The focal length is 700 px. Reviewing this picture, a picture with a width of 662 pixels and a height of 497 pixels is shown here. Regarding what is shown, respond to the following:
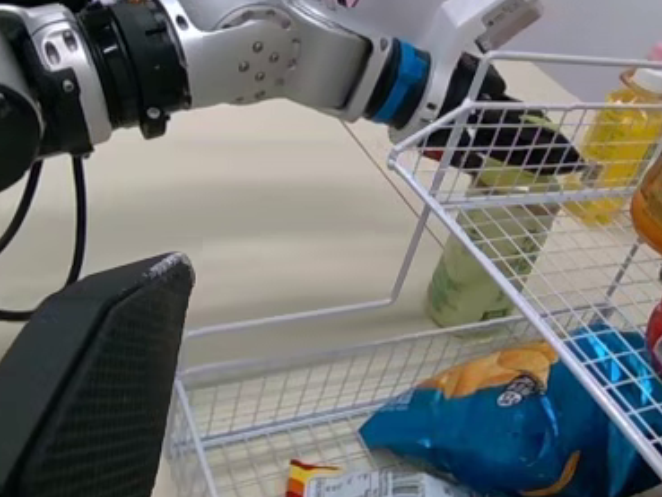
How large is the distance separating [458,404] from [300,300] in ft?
0.547

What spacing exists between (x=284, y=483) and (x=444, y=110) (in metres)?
0.215

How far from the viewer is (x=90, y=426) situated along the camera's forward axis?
7.0 centimetres

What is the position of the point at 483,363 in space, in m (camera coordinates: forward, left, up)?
(0.331, -0.073, -0.054)

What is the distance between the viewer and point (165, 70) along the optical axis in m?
0.327

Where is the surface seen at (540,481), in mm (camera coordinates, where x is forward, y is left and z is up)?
(300, -91, -100)

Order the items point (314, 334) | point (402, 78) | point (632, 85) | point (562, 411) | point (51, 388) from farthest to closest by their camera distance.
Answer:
1. point (632, 85)
2. point (314, 334)
3. point (402, 78)
4. point (562, 411)
5. point (51, 388)

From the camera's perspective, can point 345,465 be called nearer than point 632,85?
Yes

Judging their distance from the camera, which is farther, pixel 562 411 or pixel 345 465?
pixel 345 465

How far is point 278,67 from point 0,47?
126 mm

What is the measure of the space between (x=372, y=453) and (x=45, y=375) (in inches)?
13.18

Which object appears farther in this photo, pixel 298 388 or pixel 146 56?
pixel 298 388

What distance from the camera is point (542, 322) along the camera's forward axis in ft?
0.742

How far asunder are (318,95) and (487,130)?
0.311 ft

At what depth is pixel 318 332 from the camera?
450 millimetres

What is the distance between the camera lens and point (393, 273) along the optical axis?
20.12 inches

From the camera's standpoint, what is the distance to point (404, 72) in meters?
0.368

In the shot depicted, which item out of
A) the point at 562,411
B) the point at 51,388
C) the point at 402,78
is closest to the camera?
the point at 51,388

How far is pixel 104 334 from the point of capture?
0.074 m

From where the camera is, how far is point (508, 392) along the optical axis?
0.296 metres

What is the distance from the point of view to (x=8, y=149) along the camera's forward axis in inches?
11.48

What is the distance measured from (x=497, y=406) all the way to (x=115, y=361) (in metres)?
0.245

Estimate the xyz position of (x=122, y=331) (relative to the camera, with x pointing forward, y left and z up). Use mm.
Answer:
(78, 22, -9)
